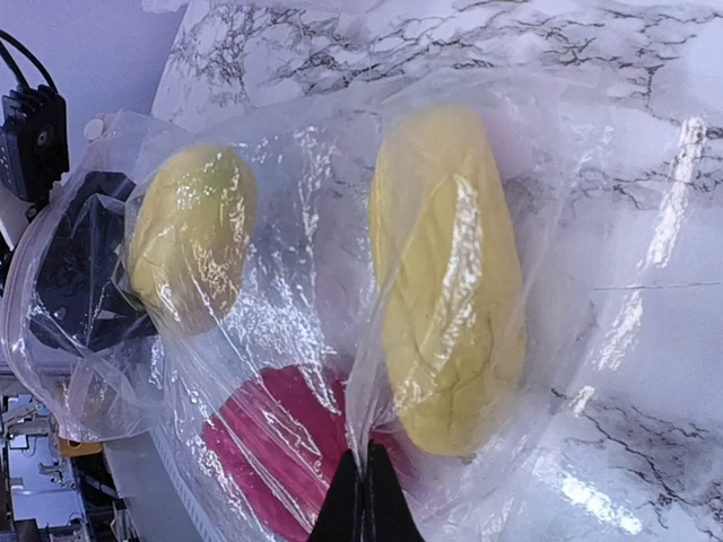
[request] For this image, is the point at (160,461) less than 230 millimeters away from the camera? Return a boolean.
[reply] False
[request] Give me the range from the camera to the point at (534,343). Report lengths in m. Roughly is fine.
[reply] About 0.13 meters
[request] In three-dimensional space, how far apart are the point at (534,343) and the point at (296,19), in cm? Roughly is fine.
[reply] About 28 centimeters
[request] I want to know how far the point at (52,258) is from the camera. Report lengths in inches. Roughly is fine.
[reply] About 6 inches
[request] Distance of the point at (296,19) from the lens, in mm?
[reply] About 260 millimeters
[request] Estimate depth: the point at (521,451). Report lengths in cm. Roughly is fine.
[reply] About 13 centimeters
